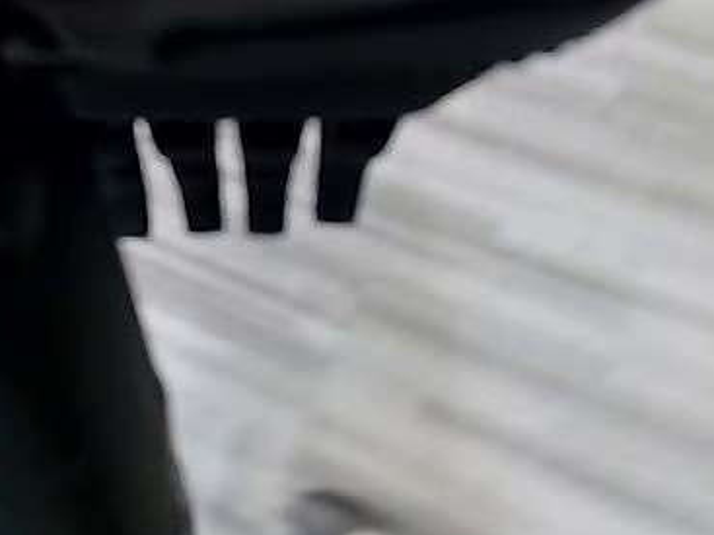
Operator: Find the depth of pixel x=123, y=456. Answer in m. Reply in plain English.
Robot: Pixel x=123, y=456 is at a depth of 0.074 m.
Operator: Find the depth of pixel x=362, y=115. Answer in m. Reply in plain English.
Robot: Pixel x=362, y=115 is at a depth of 0.076 m.
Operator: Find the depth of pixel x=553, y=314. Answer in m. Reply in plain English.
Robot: Pixel x=553, y=314 is at a depth of 0.603 m.
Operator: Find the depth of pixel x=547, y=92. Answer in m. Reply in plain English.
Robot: Pixel x=547, y=92 is at a depth of 0.652 m.
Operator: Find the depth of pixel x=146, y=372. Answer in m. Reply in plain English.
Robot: Pixel x=146, y=372 is at a depth of 0.079 m.
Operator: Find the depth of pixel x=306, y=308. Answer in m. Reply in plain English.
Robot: Pixel x=306, y=308 is at a depth of 0.613 m.
